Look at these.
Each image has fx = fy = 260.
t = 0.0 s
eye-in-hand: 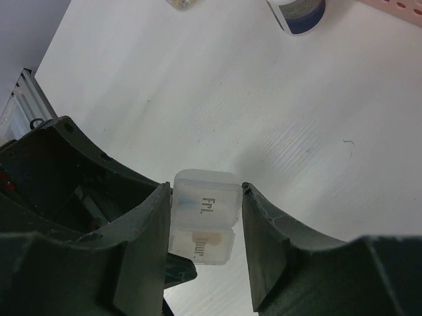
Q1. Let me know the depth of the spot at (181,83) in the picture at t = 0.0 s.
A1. About 37 cm.

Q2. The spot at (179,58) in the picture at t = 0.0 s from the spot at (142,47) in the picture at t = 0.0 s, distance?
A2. It comes to 8 cm.

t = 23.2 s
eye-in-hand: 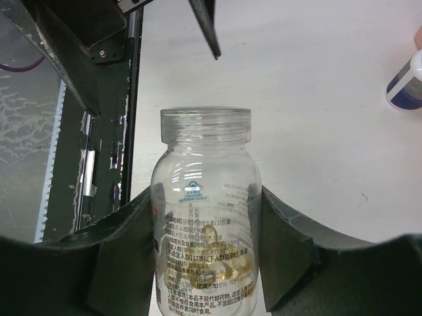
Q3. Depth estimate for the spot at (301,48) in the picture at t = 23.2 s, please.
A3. About 39 cm from the camera.

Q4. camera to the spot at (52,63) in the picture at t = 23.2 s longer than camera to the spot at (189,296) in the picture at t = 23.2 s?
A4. Yes

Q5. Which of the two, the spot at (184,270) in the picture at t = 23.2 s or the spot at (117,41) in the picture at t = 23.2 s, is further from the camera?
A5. The spot at (117,41) in the picture at t = 23.2 s is farther.

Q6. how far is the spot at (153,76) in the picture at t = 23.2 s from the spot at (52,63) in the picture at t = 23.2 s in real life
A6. Estimated: 27 cm.

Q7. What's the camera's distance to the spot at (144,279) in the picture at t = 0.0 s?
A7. About 8 cm from the camera.

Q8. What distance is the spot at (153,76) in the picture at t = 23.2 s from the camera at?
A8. The spot at (153,76) in the picture at t = 23.2 s sits about 42 cm away.

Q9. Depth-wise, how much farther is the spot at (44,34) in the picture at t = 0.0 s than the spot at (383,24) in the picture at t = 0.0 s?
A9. 36 cm behind.

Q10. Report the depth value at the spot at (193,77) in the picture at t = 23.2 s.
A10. Depth: 40 cm.

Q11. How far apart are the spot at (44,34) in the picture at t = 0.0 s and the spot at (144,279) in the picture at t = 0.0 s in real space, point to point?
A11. Just about 72 cm.

